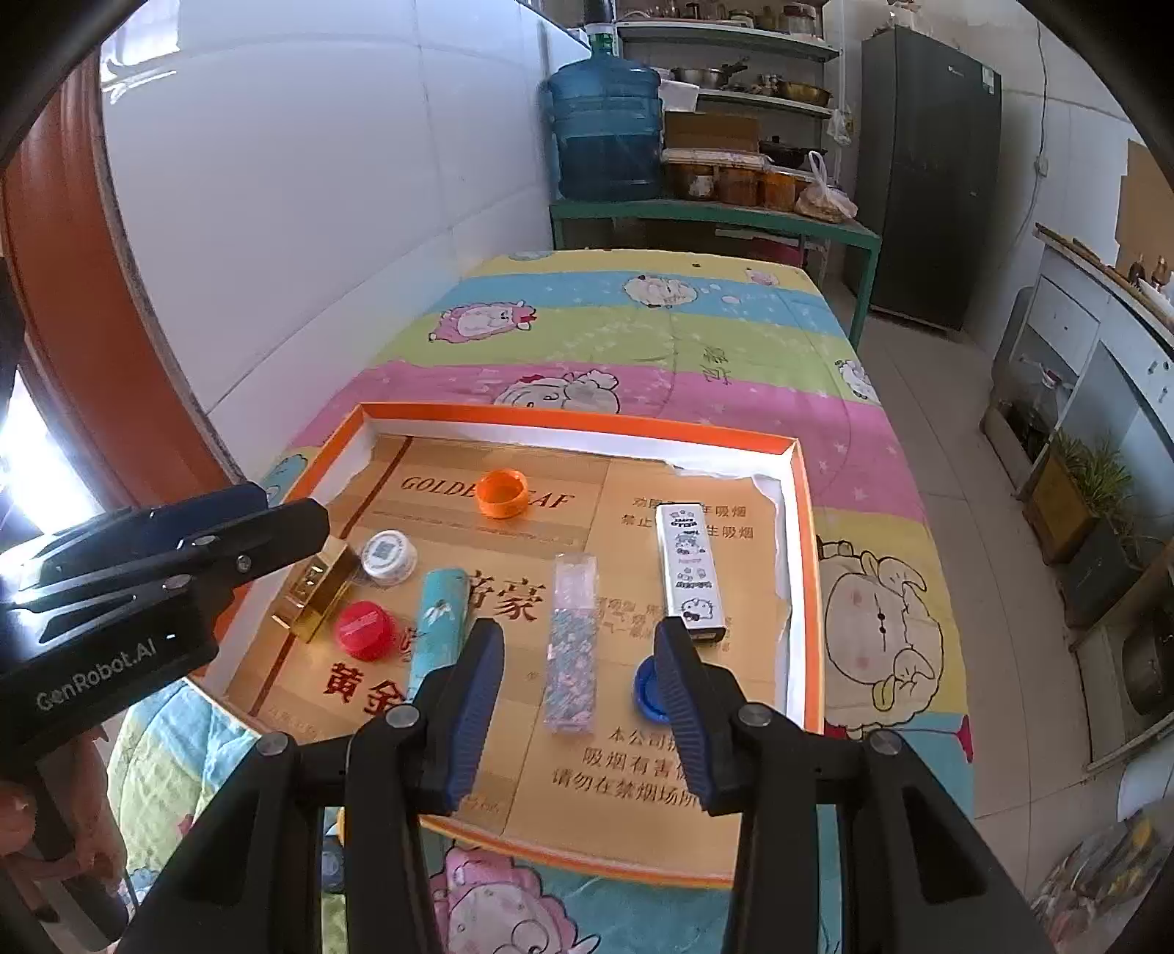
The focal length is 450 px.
Q: What does the white lighter measure across? [inches] Digits only.
A: 1.0
Q: Can you measure the white lighter located at 690,573 to the tray located at 800,588? [inches] Digits only.
A: 2.2
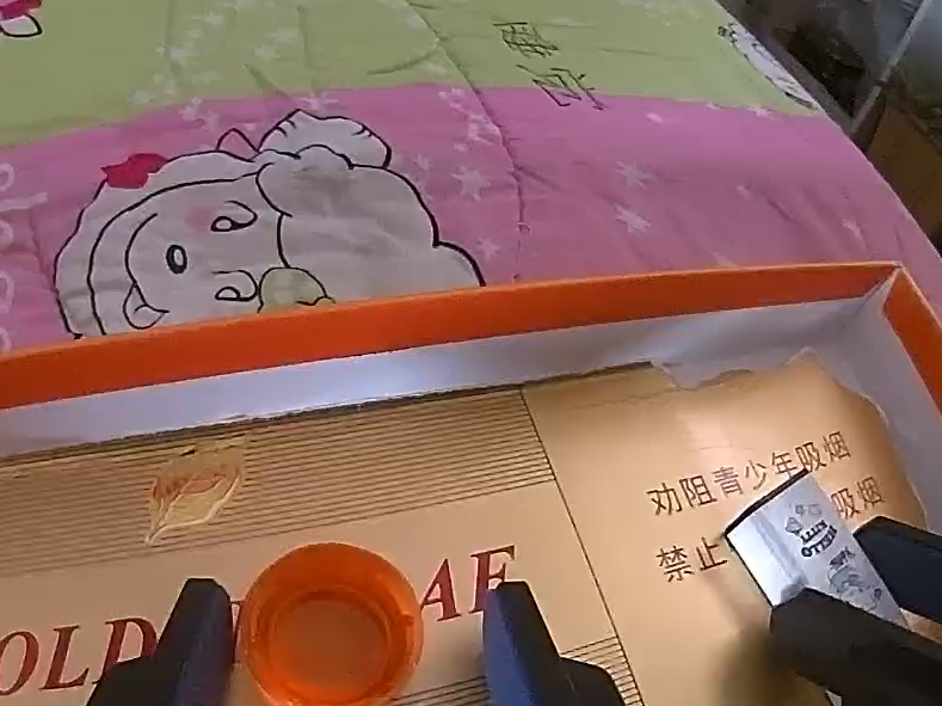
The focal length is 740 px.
Q: What does the orange cap measure across? [inches] Digits only.
A: 1.2
Q: Can you measure the bedspread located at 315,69 to the tray located at 256,356? [inches] Digits only.
A: 5.4
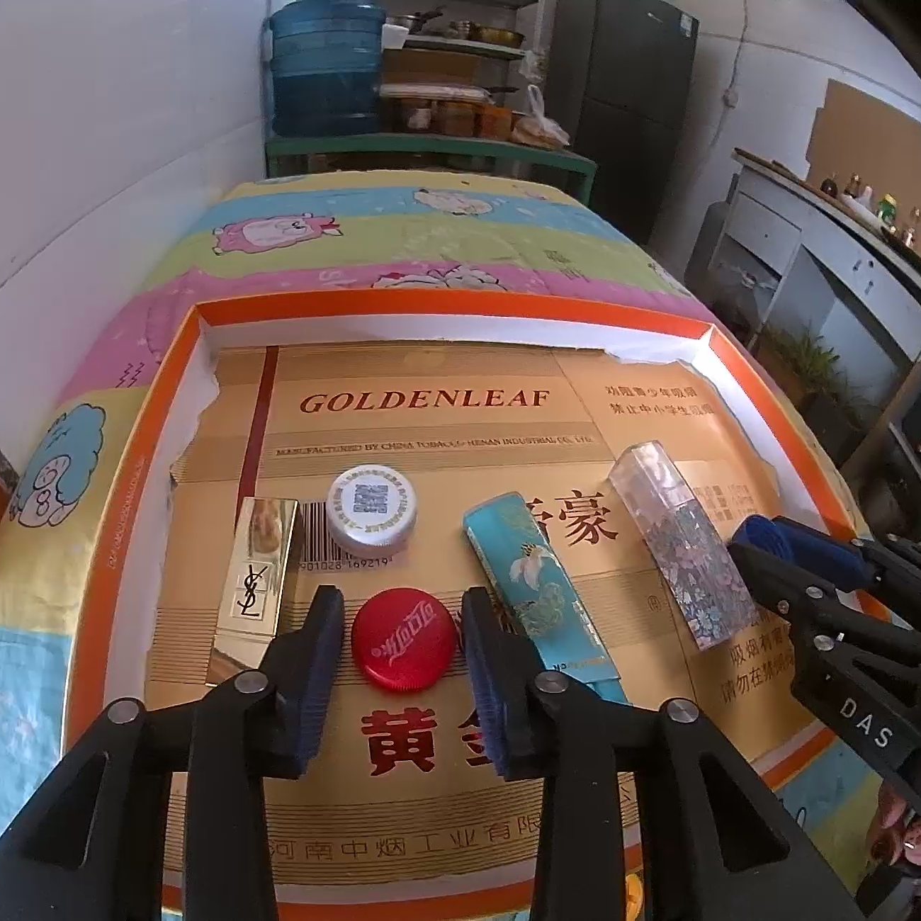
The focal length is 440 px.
Q: Can you measure the red cap located at 404,639 to the white cap located at 371,506? [inches] Digits only.
A: 1.7
